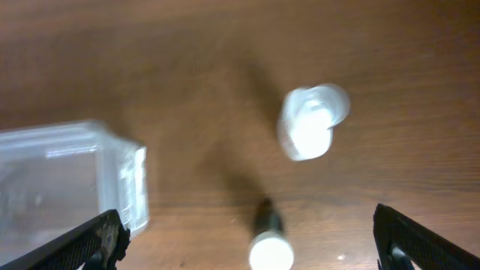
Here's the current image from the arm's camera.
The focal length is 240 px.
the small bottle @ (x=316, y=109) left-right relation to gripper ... right
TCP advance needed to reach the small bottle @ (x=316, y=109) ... 0.094 meters
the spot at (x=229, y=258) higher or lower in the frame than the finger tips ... lower
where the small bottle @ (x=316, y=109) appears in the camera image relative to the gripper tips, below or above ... above
